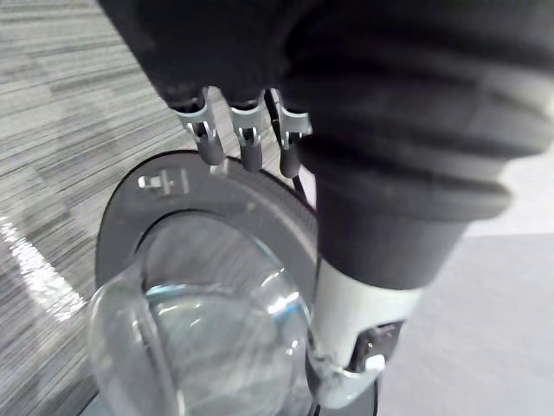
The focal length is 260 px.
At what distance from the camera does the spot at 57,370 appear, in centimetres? Approximately 52.8 centimetres.
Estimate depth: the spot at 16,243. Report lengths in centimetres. It's roughly 49.1 centimetres from the lens.
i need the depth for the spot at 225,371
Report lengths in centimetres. 25.1 centimetres or so.
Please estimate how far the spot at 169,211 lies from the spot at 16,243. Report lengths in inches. Straight line: 19.3 inches.
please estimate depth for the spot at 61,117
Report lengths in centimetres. Close to 56.7 centimetres.
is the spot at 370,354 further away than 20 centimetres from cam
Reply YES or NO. NO
